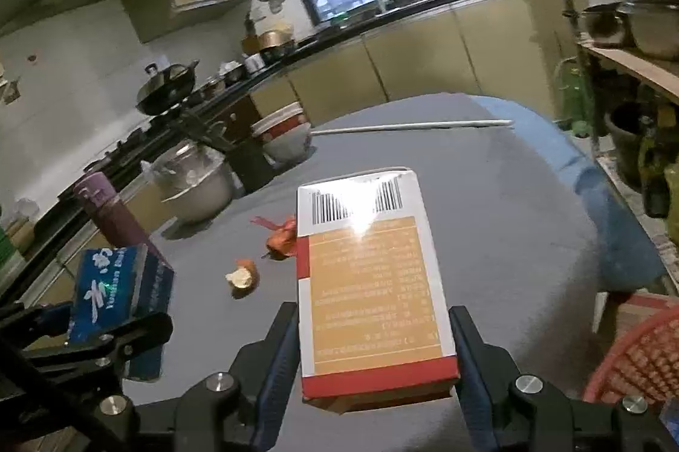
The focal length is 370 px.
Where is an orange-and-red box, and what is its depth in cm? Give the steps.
Location: (373, 272)
Edge pixels: (297, 290), (439, 272)
Apparent span = sqrt((439 - 297)^2 + (290 - 272)^2) = 143 px
True span ≈ 4.3 cm
Distance = focal length * true span / apparent span = 370 * 4.3 / 143 = 11.1 cm
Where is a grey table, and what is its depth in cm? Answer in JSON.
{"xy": [485, 211], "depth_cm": 38.4}
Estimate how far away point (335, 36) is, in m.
1.59
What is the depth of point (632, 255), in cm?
44.2
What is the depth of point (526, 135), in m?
0.47
